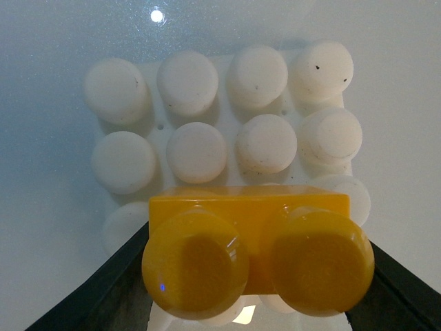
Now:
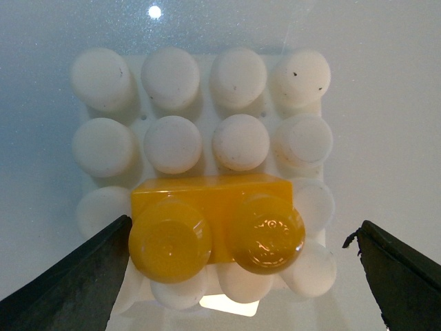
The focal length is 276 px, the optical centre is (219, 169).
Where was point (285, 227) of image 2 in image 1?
moved
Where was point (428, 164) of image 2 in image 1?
[417, 172]
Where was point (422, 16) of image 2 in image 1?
[412, 14]
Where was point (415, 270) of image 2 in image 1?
on the gripper
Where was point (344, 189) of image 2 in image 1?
hidden
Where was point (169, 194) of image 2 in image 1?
moved
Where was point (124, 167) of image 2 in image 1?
moved
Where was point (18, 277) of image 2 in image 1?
out of view
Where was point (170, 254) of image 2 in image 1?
moved
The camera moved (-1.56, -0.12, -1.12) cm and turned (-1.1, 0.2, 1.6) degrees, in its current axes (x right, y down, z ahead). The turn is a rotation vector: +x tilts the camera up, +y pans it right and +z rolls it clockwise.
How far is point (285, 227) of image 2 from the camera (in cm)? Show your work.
In image 1: it moved, so can't triangulate
Depth ~ 8.4 cm
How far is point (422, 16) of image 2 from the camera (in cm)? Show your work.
In image 1: (412, 14)
Lens distortion: small
With the camera's turn undone = (412, 14) rotated by (1.1, -0.2, -1.6) degrees = (408, 2)
Shift in x = 408 - 422 = -14 px
Pixels from centre = 408 - 219 = 189 px
Depth = (focal length * move right - pixels from centre * move ahead) / shift = (276 * (-1.56) - 189 * (-1.12)) / (-14) = (-430.56 - (-211.68)) / (-14) = -218.88 / (-14) = 15.6 cm
